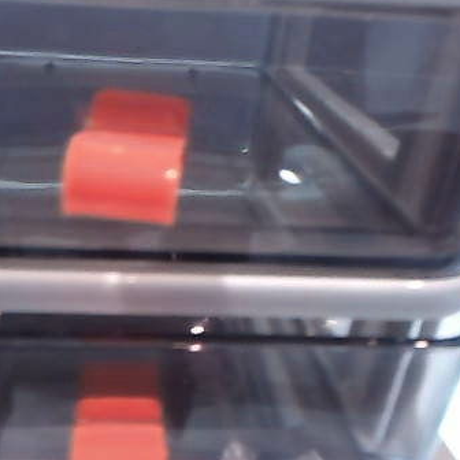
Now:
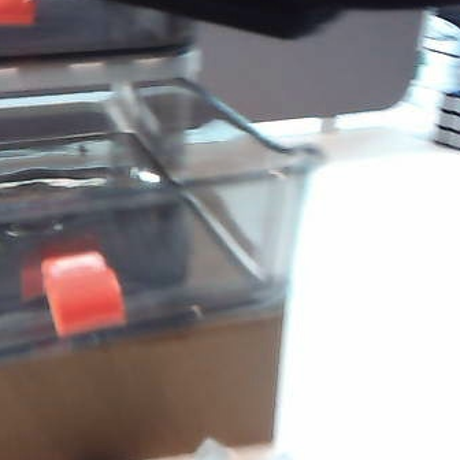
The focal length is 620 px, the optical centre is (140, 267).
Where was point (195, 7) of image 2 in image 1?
moved
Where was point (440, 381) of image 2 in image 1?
out of view
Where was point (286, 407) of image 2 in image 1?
out of view
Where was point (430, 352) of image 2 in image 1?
out of view
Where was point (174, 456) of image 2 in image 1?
out of view
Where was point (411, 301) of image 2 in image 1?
out of view
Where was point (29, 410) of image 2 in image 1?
out of view
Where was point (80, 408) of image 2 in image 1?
out of view
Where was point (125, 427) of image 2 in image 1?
out of view
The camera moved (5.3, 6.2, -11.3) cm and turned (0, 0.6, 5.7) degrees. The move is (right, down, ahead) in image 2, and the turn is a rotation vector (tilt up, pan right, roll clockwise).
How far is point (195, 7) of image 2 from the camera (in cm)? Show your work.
Same point in image 1: it moved, so can't triangulate
Depth by eye ≈ 17.9 cm
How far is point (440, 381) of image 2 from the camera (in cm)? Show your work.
Same point in image 1: out of view, so can't triangulate
Depth by eye ≈ 38.3 cm
